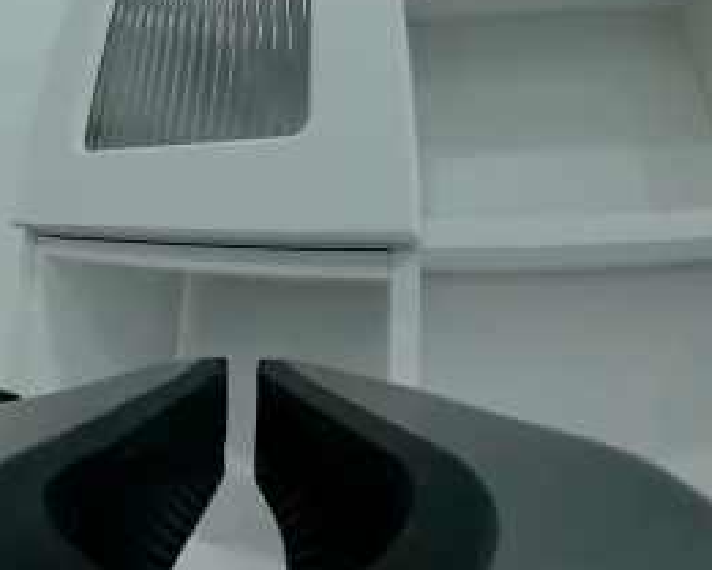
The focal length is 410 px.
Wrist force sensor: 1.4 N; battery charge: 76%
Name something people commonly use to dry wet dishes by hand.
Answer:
A dish towel
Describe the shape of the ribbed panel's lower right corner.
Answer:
The corner is rounded.
The door seen at (x=203, y=17) is how far from the spot at (x=601, y=315)?
Answer:
46.6 centimeters
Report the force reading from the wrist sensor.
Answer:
1.4 N
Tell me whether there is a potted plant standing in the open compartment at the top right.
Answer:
No, there isn't.
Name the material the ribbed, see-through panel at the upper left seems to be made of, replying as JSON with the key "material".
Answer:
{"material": "glass or clear plastic"}
distance camera the door seen at (x=203, y=17)
Answer:
23.6 centimeters
